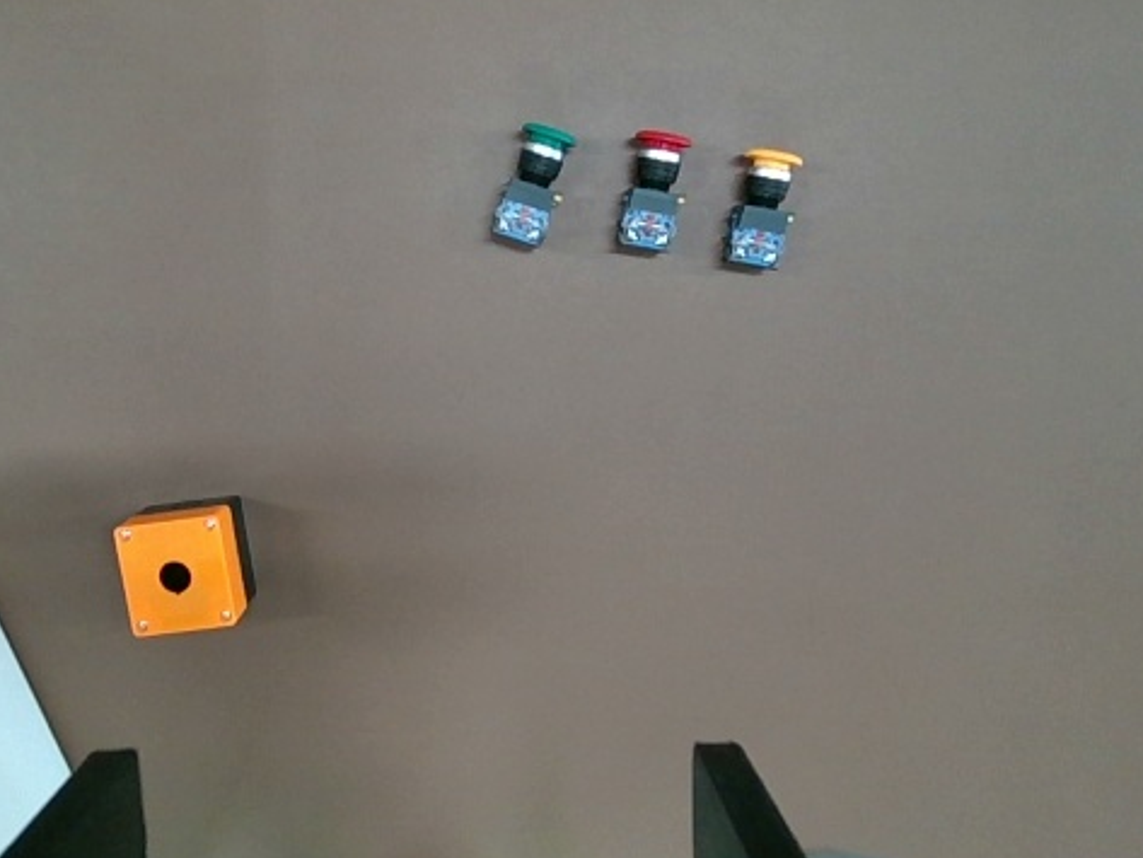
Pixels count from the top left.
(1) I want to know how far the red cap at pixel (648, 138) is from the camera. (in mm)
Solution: 629 millimeters
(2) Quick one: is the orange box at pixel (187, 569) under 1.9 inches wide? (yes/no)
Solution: No
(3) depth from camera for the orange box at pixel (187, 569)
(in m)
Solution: 0.639 meters
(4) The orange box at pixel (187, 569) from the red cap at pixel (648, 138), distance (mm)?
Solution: 428 millimeters
